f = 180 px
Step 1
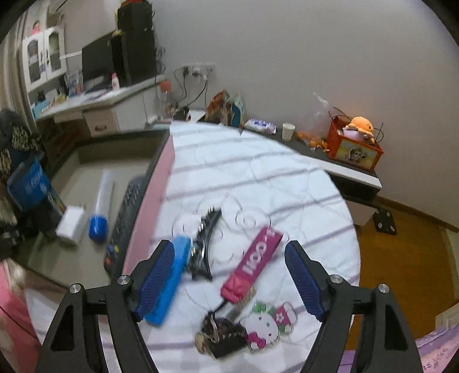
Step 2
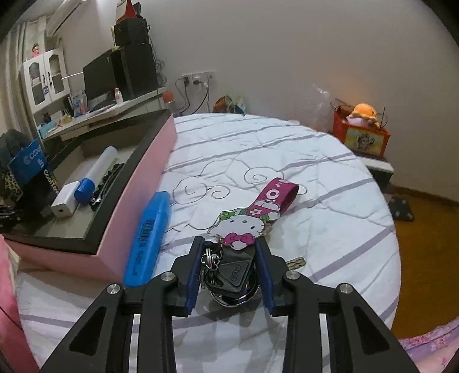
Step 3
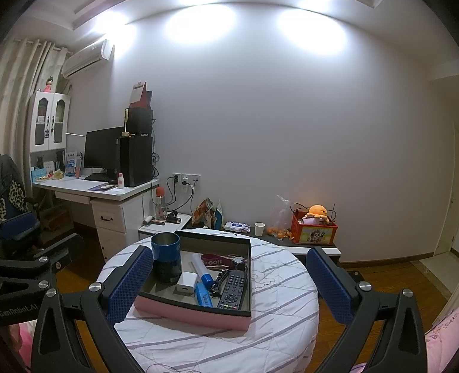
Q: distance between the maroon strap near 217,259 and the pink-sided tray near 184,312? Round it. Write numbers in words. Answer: twenty centimetres
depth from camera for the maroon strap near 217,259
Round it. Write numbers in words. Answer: forty-five centimetres
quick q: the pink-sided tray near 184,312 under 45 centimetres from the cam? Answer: yep
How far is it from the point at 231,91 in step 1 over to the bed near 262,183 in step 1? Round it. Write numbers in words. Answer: ninety-seven centimetres
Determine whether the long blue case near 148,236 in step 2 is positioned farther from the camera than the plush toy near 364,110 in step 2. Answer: nope
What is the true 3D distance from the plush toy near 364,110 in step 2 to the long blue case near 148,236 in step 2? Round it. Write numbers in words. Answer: one hundred ten centimetres
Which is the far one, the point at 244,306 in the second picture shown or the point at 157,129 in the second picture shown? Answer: the point at 157,129 in the second picture shown
